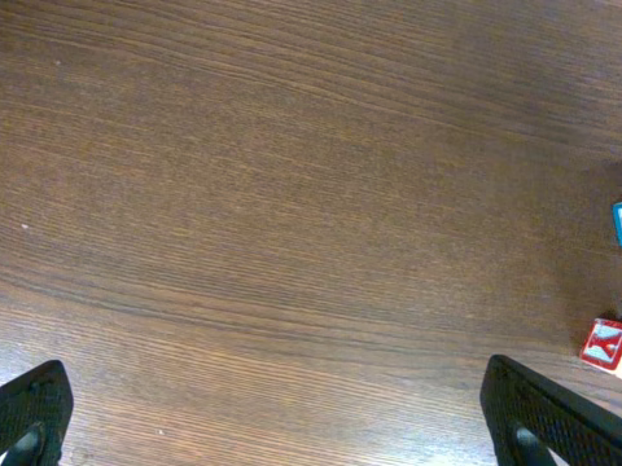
depth at the point at (1,431) (meters) ... 0.068
depth of the point at (254,209) (meters) ... 0.271
the point at (162,256) distance to camera (meters) ... 0.265
depth of the point at (327,288) (meters) ... 0.276
